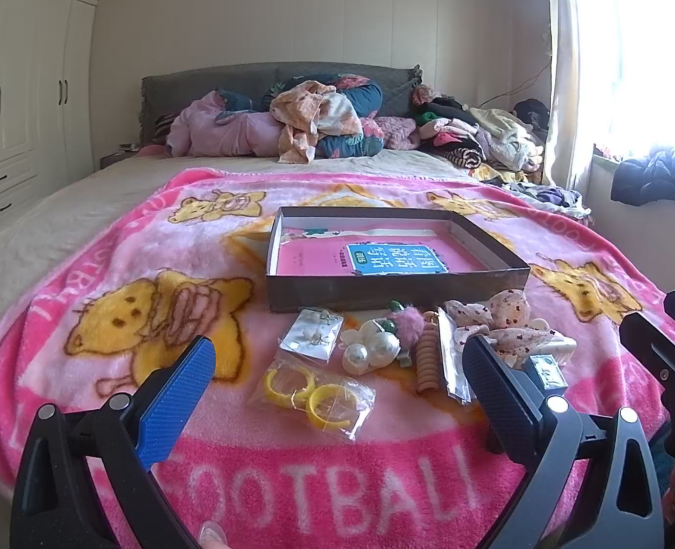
### What distance is there between the pink teddy-bear blanket at (92, 258) and the spotted bow at (498, 322)? Roughly is fine.
543mm

### Quick one: the pink teddy-bear blanket at (92, 258) nearer the lens than the spotted bow at (498, 322)?
no

### How much distance separates the camera from the shallow grey box at (396, 287)? Roughly is fine.
286mm

### Which one is farther, camera-wise: pixel (83, 218) or pixel (430, 141)?
pixel (430, 141)

### In this picture, how far from the camera is pixel (543, 232)? Roughly is fine.
537mm

### Straight-line distance, pixel (272, 350) to the shallow grey box at (396, 287)? Roughly is fine.
129mm

### Please give distance of pixel (476, 115) from pixel (221, 26). Roughly is fine.
2076mm

### I'm trying to tell which is farther from the camera, pixel (476, 115) or pixel (272, 350).
pixel (476, 115)

